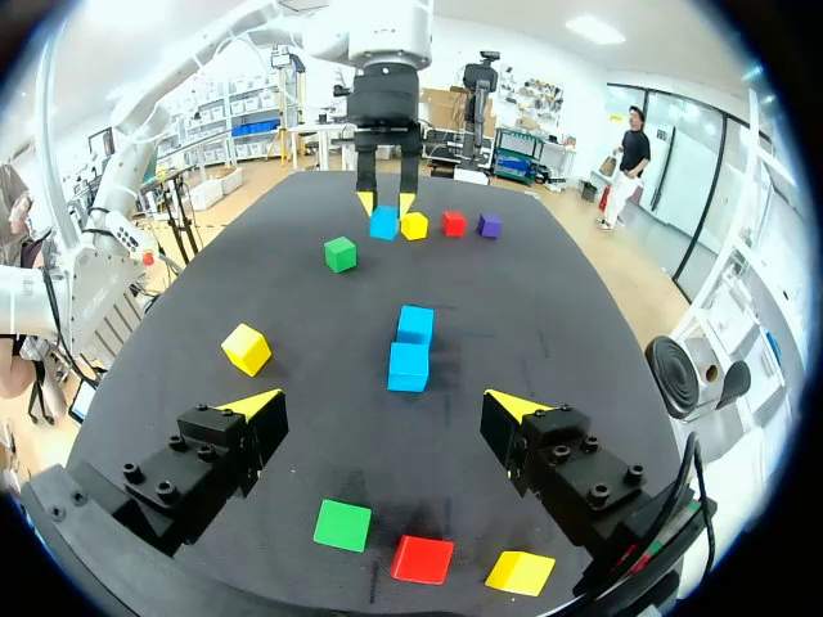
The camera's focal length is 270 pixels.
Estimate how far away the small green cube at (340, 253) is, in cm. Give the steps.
Actual span ≈ 4.1 cm
Opposite edges: (339, 238), (342, 270)
Span in pixels = √((342 − 339)² + (270 − 238)²) = 32 px
Distance from the camera = focal length × actual span / span in pixels = 270 × 4.1 / 32 = 34.6 cm
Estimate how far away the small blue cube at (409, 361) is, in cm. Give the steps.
Actual span ≈ 4.0 cm
Opposite edges: (407, 391), (411, 343)
Span in pixels = √((411 − 407)² + (391 − 343)²) = 48 px
Distance from the camera = focal length × actual span / span in pixels = 270 × 4.0 / 48 = 22.5 cm
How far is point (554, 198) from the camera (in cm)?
313.1
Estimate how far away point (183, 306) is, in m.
0.270
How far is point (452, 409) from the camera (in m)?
0.209
